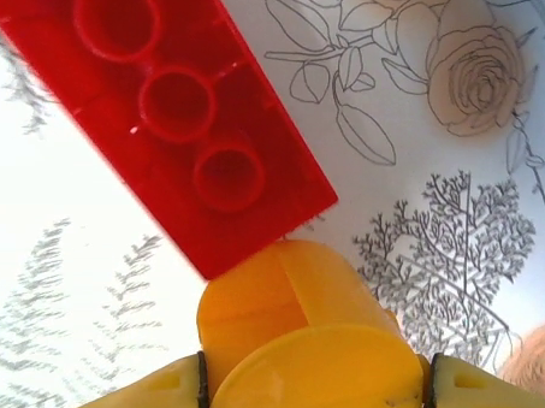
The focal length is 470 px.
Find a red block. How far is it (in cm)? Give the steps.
Location: (113, 12)
Endpoints: (82, 128), (237, 31)
Size in pixels = sqrt((237 - 82)^2 + (128 - 31)^2) = 183 px
Actual size: about 3.1 cm
Depth = focal length * actual size / size in pixels = 470 * 3.1 / 183 = 8.0 cm
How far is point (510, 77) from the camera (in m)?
0.116
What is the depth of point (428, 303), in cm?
13.8
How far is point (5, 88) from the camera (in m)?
0.093
